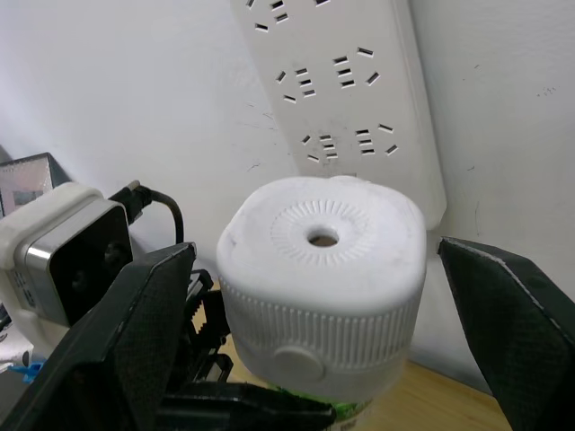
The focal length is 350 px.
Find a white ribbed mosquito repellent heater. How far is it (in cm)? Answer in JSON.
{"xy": [322, 256], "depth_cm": 9.3}
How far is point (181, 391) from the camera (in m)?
0.119
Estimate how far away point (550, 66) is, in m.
0.150
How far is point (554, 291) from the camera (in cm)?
6.7
